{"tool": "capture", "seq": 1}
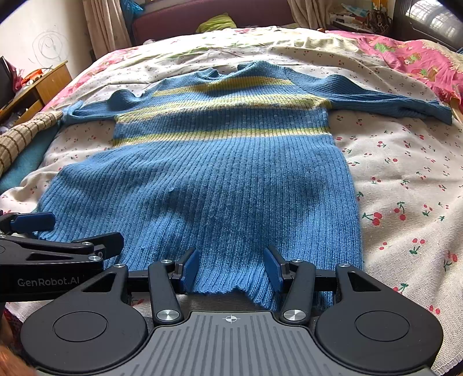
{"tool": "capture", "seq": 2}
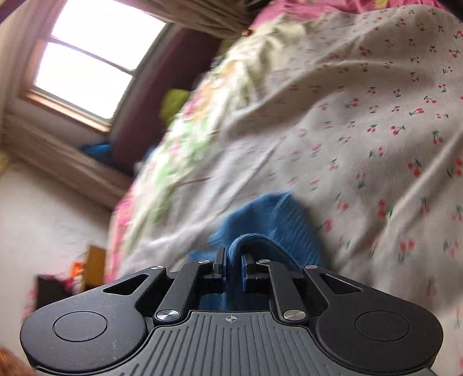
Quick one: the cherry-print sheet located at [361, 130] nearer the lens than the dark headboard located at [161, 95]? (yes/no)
yes
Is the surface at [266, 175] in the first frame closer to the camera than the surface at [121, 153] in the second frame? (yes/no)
yes
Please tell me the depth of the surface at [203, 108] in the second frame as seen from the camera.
approx. 67.0 centimeters
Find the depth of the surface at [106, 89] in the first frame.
approx. 46.2 centimeters
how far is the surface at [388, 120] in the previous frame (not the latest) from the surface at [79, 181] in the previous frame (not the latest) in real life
approx. 43.6 centimeters
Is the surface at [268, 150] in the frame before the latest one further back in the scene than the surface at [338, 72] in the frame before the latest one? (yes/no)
no
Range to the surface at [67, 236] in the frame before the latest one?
approx. 17.6 centimeters
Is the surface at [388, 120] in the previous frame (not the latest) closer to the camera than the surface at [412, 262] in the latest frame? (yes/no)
no
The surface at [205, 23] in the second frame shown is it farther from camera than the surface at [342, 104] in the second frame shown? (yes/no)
yes
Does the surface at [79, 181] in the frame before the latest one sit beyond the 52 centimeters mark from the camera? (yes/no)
no
